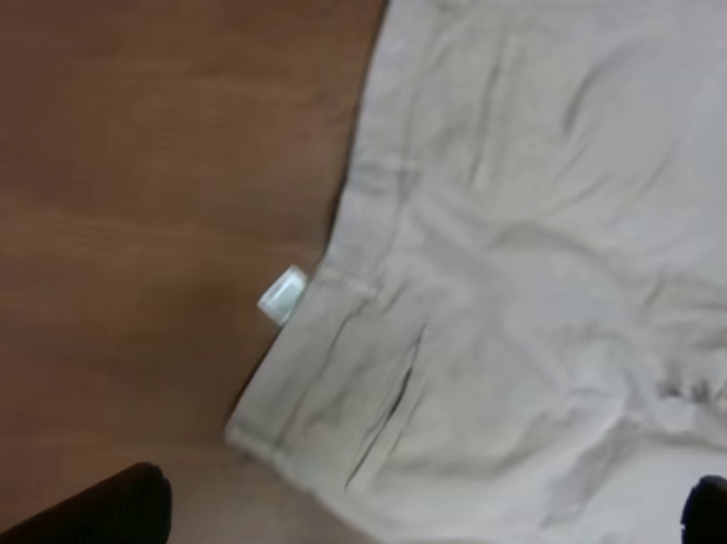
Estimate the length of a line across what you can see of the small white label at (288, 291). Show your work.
True size ~ 4.0 cm
Edges: (269, 315), (302, 275)
Size in the image = sqrt((302 - 269)**2 + (315 - 275)**2) = 52 px
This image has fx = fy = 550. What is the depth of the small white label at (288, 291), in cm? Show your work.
Depth = focal length * true size / size in the image = 550 * 4.0 / 52 = 42.3 cm
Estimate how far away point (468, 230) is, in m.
0.441
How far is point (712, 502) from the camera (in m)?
0.087
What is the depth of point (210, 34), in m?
0.405
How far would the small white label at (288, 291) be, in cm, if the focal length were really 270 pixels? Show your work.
Depth = focal length * true size / size in the image = 270 * 4.0 / 52 = 20.8 cm
